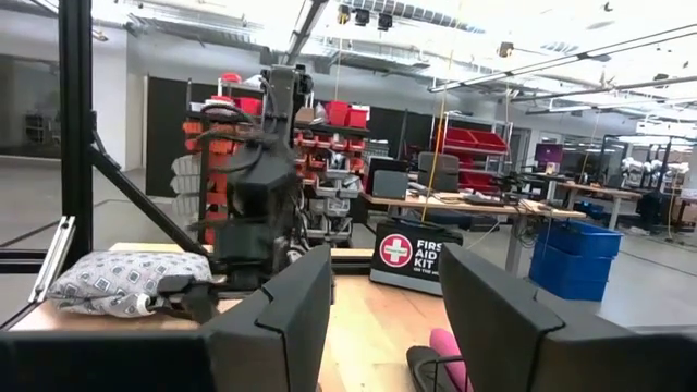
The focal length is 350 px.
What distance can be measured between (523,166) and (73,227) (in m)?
5.549

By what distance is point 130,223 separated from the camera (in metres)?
3.297

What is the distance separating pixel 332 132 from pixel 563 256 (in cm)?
218.9

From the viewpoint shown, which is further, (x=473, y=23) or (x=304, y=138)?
(x=473, y=23)

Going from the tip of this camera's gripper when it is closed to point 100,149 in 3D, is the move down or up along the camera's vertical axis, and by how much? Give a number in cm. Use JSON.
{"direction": "up", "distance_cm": 10.4}

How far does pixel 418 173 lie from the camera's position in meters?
3.458

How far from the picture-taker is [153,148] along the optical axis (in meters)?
4.073

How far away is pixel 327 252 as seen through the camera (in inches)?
3.90

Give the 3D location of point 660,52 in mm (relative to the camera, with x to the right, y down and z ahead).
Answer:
(4082, -1909, 4590)

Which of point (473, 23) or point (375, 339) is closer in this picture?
point (375, 339)

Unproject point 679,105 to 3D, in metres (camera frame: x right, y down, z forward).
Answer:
(4.765, -1.345, 5.056)

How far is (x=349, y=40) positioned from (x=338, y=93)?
0.726 metres

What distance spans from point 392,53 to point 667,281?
169.07 inches

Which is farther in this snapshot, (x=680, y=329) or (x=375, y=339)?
(x=680, y=329)

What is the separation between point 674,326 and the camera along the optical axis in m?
2.667

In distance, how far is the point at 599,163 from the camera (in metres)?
5.124

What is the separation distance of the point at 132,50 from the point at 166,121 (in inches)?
52.40

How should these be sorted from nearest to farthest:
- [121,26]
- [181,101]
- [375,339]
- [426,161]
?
[375,339]
[426,161]
[181,101]
[121,26]

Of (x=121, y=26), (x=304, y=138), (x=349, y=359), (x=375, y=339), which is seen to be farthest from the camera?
(x=121, y=26)

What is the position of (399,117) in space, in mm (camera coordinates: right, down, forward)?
(723, -1193, 5199)

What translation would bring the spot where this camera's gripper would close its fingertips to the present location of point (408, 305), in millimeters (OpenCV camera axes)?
(100, 183, 550)

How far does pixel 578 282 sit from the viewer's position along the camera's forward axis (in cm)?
291.2

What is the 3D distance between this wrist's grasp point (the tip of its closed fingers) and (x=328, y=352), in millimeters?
428

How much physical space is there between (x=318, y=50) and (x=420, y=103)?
170.6 centimetres

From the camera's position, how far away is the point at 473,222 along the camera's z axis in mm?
4129

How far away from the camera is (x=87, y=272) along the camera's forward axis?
20.11 inches

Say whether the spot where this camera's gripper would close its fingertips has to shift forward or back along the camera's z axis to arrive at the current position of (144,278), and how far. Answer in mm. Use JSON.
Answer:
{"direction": "forward", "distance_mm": 416}
